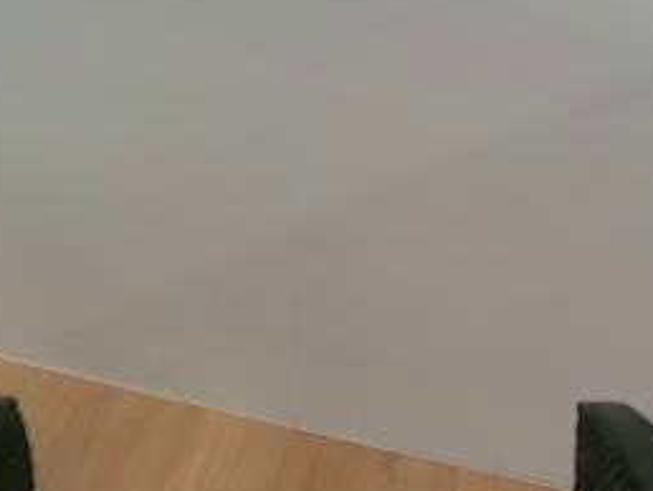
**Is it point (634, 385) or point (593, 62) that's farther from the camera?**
point (634, 385)

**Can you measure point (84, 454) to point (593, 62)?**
around 44 centimeters

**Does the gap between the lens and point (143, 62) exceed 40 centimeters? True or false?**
true

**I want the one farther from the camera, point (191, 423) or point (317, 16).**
point (191, 423)

